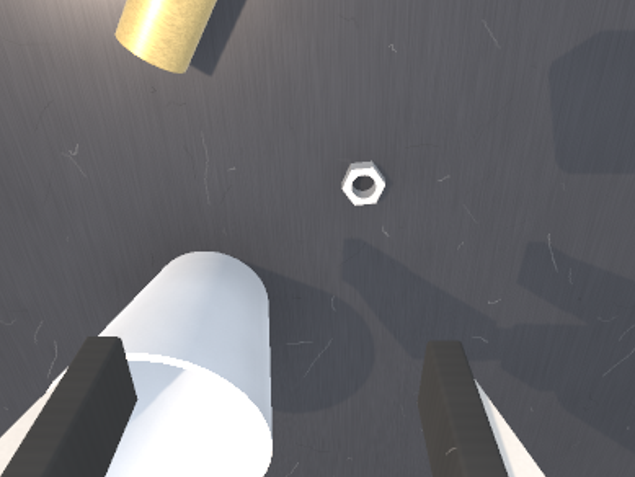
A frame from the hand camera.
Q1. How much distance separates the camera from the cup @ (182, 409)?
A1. 9.0in

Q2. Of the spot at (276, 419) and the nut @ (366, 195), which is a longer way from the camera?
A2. the spot at (276, 419)

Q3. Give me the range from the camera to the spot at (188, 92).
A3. 8.2in

